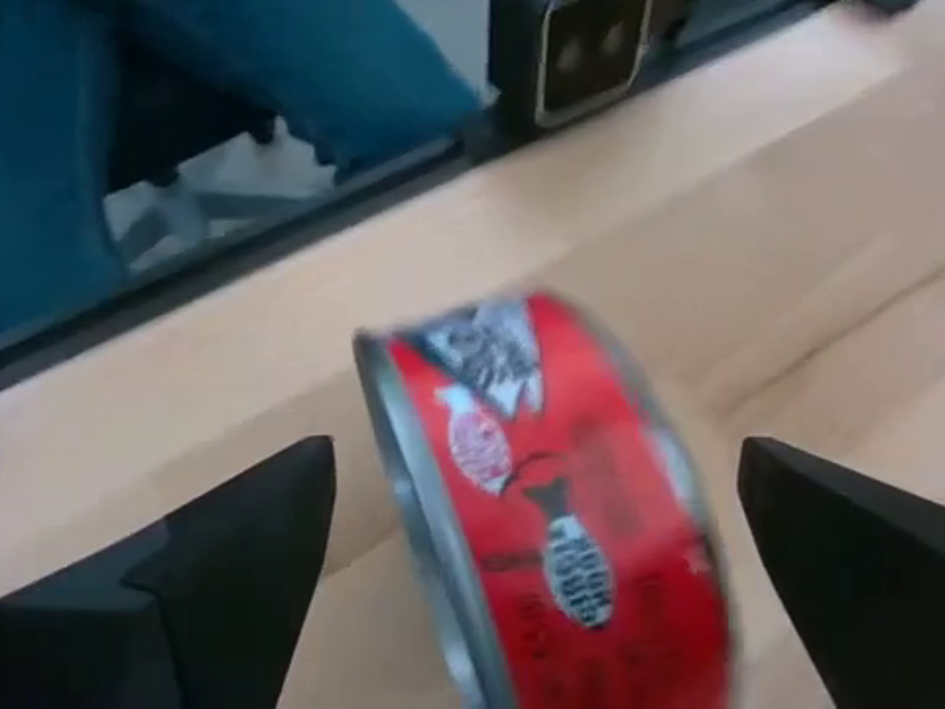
Query: Quick one: lateral offset from the jaws to the red-sided tin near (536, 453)? Use millimeters. Return JSON. Use signs: + is left.
Result: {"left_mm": 4}
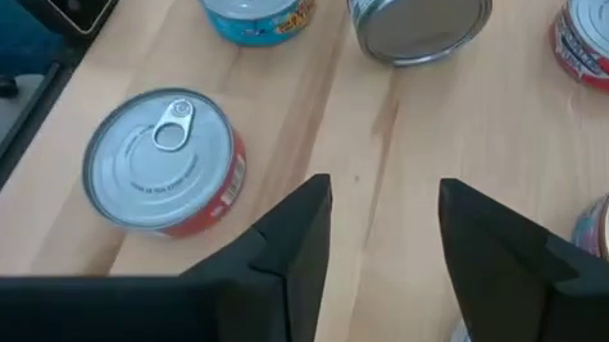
Query: Quick one: lateral offset from the jaws to the plain-lidded tin near (164, 158)? Use millimeters. Return JSON. Use signs: + is left.
Result: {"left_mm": 118}
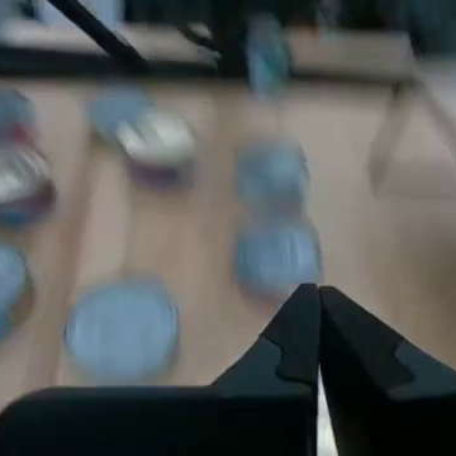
Query: Quick one: lateral offset from the jaws to the silver-lidded tin near (124, 321)? Use millimeters. Return JSON. Count left as positive.
Result: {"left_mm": 136}
